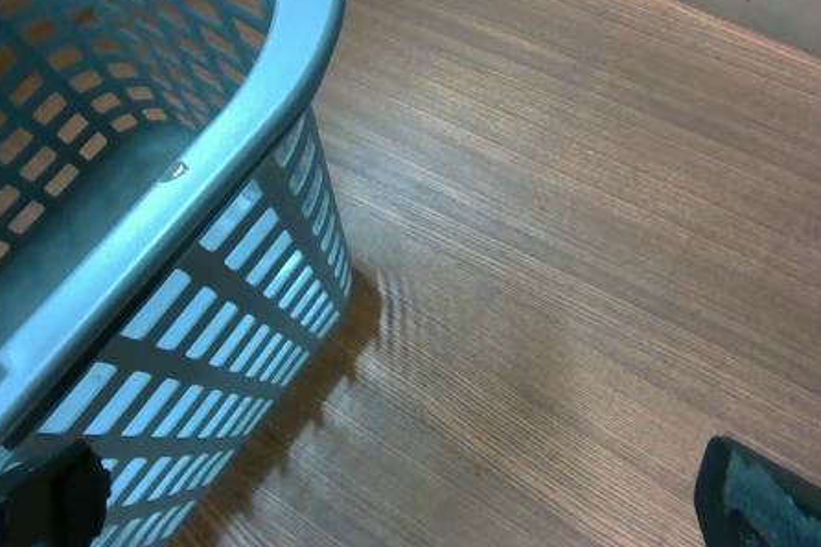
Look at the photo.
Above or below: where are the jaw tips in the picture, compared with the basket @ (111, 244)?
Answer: below
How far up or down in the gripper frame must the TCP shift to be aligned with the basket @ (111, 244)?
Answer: up by 1.2 centimetres
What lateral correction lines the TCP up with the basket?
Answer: left by 7.0 centimetres
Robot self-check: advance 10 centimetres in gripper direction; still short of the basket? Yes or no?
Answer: no
